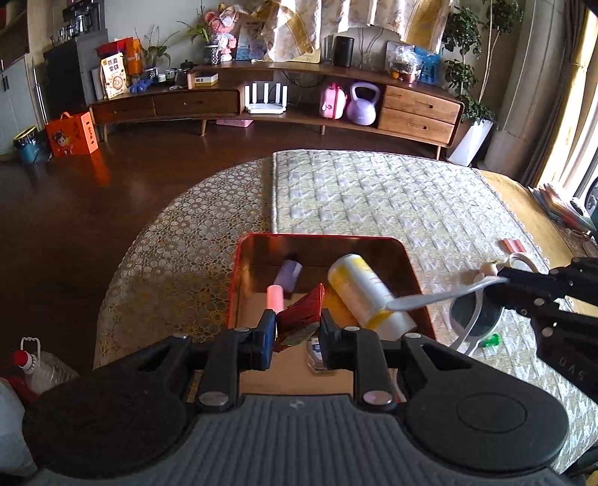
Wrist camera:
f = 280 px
**Question:** camera distance: the wooden sideboard at x=261, y=101 less than the surface at x=310, y=268? Return a boolean.
**Answer:** False

**Question:** How much more depth does the pink comb at x=512, y=245 have than the surface at x=170, y=284? Round it. Don't use digits.
**Answer:** Eight centimetres.

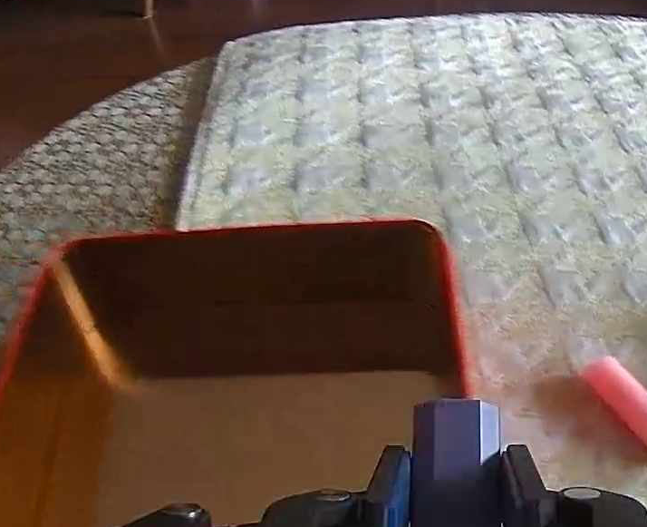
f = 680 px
**Question:** camera distance: the quilted mat at x=507, y=151 less than the red tin at x=18, y=354? Return a boolean.
**Answer:** False

**Question:** How much more depth does the surface at x=632, y=173 have than the small purple block at x=455, y=477? Round it. Don't use digits.
**Answer:** Twenty-six centimetres.

